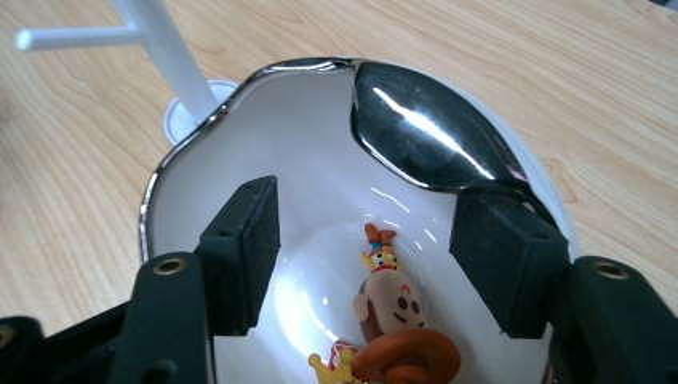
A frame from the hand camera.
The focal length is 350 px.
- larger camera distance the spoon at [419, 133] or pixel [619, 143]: pixel [619, 143]
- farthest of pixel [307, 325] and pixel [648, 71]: pixel [648, 71]
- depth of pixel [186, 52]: 18.0 centimetres
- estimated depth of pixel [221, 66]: 26.3 centimetres
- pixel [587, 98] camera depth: 21.7 centimetres
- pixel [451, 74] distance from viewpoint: 23.7 centimetres
